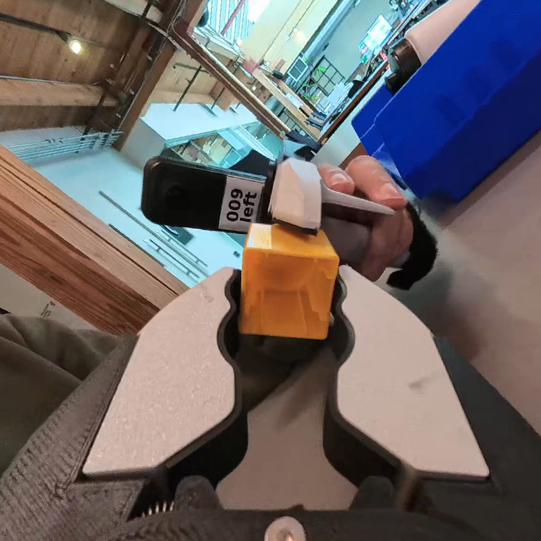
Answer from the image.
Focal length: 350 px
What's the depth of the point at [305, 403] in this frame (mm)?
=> Around 276 mm.
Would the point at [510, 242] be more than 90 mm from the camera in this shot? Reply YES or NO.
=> YES.
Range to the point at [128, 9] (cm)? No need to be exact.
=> Around 413 cm.
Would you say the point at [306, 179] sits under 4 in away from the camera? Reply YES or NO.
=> NO.
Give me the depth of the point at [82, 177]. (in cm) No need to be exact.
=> Around 458 cm.
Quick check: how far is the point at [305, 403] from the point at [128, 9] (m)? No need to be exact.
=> Around 5.07 m.
